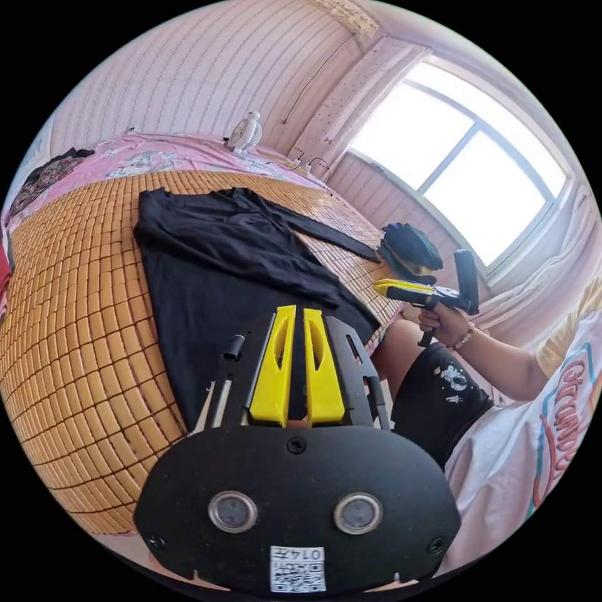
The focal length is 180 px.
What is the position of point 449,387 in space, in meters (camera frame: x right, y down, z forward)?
(0.344, 0.189, 0.304)

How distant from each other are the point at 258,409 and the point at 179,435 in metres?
0.198

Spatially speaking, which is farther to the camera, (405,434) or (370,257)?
(370,257)

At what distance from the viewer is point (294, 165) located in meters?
1.148

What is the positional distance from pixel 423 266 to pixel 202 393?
2.916ft

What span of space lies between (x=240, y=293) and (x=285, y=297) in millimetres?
92

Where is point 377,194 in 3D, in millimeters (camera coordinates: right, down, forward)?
(763, -1159, 1516)

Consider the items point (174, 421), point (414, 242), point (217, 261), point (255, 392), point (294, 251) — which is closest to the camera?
point (255, 392)

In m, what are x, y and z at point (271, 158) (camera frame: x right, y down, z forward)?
(-0.268, -1.230, 1.141)

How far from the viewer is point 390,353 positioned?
19.06 inches

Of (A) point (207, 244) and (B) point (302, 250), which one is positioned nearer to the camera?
(A) point (207, 244)

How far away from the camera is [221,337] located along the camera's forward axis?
0.249m

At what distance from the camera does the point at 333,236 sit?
645mm

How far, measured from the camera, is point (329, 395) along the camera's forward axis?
67 millimetres

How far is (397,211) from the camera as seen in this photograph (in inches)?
57.44

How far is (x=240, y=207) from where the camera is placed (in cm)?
47.1

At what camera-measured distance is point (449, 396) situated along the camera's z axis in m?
0.289

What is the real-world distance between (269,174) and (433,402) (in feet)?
4.024

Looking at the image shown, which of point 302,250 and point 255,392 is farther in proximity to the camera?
point 302,250

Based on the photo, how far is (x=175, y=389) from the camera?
17.6cm

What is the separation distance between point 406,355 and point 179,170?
3.398 ft

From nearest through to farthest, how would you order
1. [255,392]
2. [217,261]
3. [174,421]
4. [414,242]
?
[255,392], [174,421], [217,261], [414,242]

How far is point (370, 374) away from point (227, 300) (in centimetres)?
27.1
